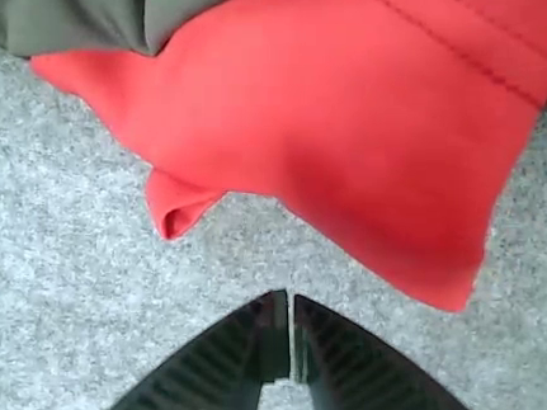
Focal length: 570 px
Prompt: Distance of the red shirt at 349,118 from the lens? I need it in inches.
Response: 4.2

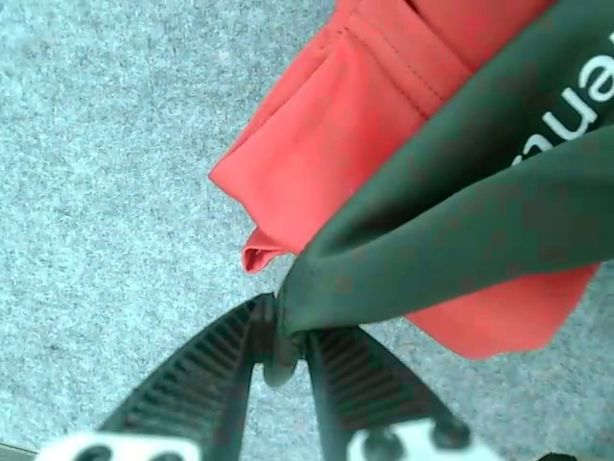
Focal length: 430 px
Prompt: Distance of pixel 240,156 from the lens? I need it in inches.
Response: 6.5

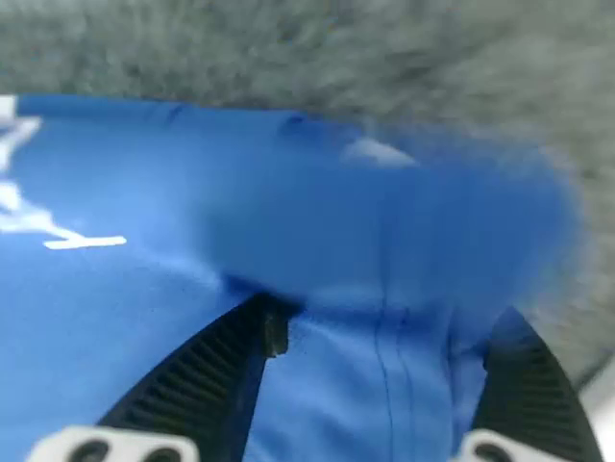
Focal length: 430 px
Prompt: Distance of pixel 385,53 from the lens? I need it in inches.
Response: 3.5

